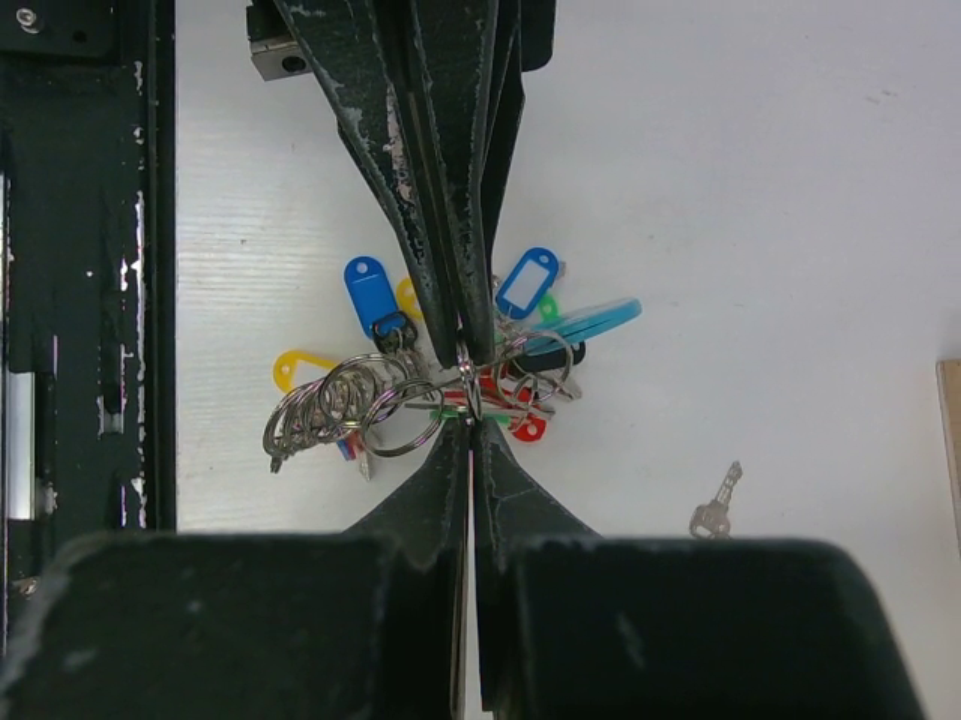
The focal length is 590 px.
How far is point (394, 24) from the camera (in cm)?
10.1
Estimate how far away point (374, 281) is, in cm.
31.3
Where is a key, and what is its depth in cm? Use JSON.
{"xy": [709, 521], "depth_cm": 34.6}
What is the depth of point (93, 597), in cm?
3.2
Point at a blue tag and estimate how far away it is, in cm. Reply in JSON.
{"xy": [532, 276], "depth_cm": 33.3}
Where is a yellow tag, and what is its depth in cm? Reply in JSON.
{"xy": [286, 368], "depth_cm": 30.3}
